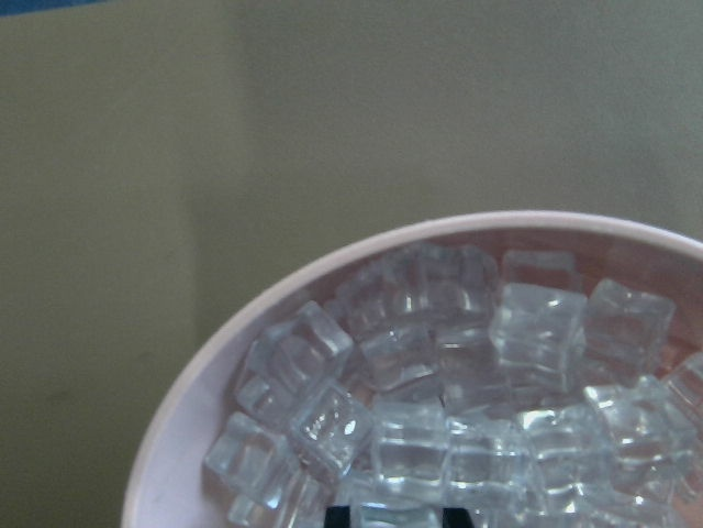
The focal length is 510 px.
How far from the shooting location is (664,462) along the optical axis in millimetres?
152

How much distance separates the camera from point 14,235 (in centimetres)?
22.7

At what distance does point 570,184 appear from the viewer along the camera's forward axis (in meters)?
0.202

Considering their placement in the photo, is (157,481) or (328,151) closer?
(157,481)

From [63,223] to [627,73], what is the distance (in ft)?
0.790

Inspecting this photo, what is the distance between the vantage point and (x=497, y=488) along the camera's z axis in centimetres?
15.6

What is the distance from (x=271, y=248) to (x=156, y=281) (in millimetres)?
55

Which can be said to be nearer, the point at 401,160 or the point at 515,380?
the point at 515,380

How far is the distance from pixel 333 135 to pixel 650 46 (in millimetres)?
125

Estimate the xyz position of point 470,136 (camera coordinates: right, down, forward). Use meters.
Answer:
(0.047, -0.050, 0.202)

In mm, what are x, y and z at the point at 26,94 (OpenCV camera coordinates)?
(-138, -71, 215)

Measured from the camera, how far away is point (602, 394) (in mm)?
157

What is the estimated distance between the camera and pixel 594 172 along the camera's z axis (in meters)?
0.201

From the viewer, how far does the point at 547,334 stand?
0.138 meters

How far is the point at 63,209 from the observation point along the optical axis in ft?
0.730

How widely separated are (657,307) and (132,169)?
204 mm

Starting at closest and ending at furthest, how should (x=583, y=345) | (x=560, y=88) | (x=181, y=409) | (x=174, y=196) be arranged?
(x=181, y=409) < (x=583, y=345) < (x=560, y=88) < (x=174, y=196)

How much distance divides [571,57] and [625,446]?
139 millimetres

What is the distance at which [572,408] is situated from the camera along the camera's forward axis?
15.6 cm

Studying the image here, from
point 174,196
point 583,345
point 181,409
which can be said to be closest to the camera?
point 181,409

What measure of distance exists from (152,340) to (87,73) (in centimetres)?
11.7

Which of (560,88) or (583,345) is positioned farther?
(560,88)

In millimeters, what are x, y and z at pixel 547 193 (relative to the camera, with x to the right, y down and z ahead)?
(78, -28, 203)
